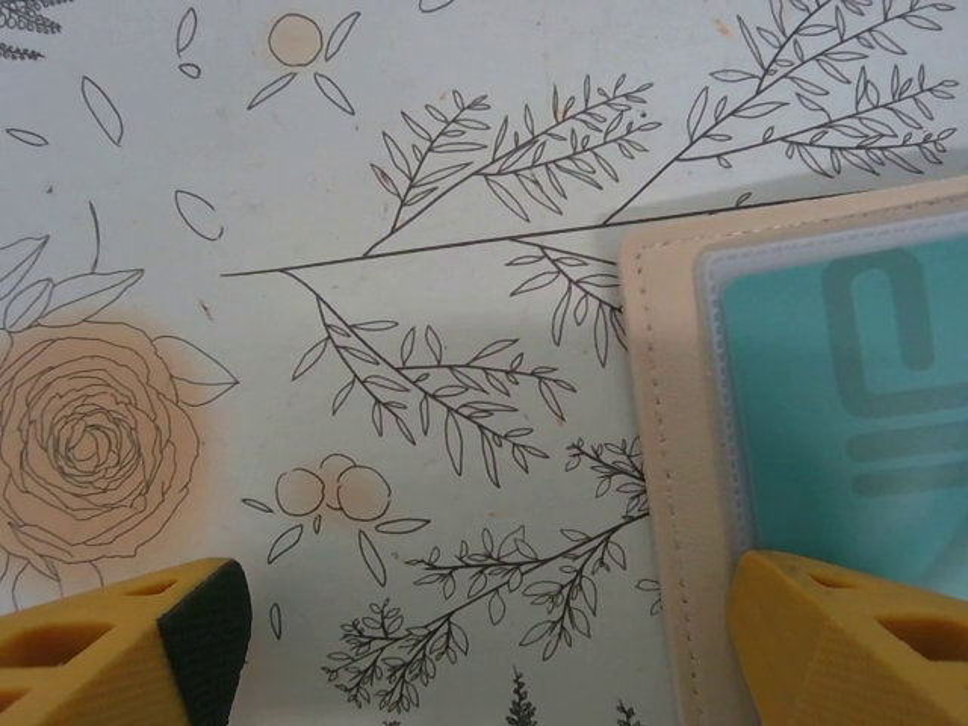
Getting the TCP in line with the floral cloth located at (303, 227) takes 3.2 centimetres to the left and 4.9 centimetres up.
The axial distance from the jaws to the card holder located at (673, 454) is 1.3 centimetres.
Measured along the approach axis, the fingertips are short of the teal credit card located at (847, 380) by 1.4 centimetres.
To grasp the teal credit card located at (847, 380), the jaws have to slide right.
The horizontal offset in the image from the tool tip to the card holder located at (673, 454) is 3.0 centimetres to the right.
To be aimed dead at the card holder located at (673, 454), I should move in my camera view up.
